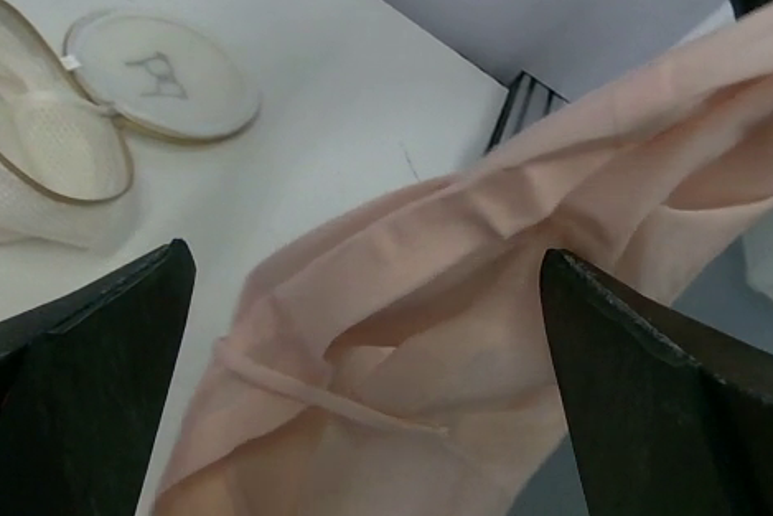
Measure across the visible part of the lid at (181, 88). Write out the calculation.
Actual span ≈ 16.4 cm
Opposite edges: (80, 20), (241, 128)
Span in pixels = √((241 - 80)² + (128 - 20)²) = 194 px
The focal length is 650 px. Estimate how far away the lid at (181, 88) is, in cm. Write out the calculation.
Distance = focal length × actual span / span in pixels = 650 × 16.4 / 194 = 54.9 cm
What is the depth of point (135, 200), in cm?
47.2
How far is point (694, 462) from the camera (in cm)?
7.5
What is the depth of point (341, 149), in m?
0.612
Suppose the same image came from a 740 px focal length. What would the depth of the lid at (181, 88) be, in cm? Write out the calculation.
Distance = focal length × actual span / span in pixels = 740 × 16.4 / 194 = 62.6 cm
